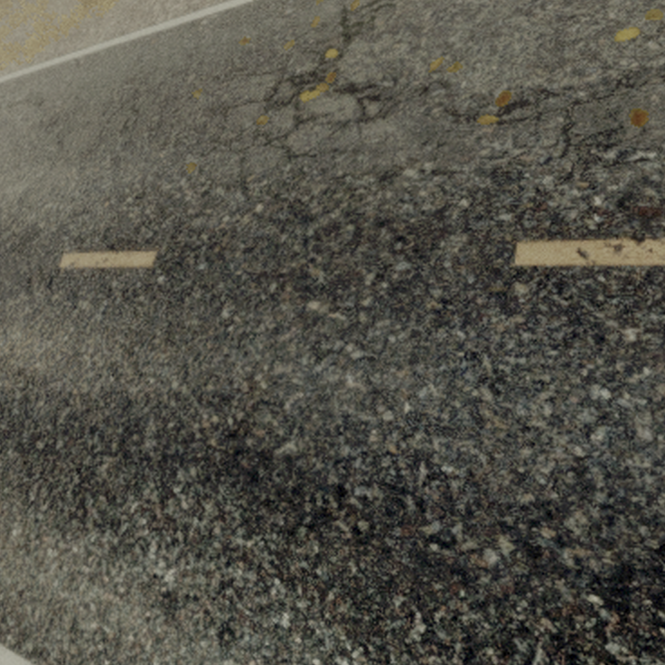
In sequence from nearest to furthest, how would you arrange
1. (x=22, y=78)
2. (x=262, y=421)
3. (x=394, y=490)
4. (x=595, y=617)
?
(x=595, y=617) → (x=394, y=490) → (x=262, y=421) → (x=22, y=78)

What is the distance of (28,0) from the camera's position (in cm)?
1068

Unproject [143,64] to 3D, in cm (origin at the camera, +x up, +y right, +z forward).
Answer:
(358, -252, 729)

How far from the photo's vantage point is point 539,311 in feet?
12.2

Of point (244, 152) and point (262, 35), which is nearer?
point (244, 152)

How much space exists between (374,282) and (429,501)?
159 centimetres

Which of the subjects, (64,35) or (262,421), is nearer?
(262,421)

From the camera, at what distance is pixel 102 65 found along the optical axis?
7844 millimetres

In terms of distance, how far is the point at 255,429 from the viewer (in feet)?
14.6

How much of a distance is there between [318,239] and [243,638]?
115 inches

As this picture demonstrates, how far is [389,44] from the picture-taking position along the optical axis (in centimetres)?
523

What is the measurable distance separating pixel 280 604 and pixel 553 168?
3462 mm

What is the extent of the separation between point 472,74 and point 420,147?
753 millimetres

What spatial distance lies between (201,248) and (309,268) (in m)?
1.29

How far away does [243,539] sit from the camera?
166 inches

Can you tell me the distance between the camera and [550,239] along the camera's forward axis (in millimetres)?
3841

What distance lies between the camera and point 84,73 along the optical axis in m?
8.01

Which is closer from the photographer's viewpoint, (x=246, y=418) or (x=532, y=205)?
(x=532, y=205)

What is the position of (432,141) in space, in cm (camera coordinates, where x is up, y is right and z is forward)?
(155, 80, 457)

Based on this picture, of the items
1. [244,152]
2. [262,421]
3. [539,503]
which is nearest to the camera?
[539,503]

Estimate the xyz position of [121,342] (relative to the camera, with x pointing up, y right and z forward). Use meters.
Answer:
(-0.07, -2.02, 5.47)

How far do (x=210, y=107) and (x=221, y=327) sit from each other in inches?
109

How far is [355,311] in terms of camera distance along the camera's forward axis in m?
4.36
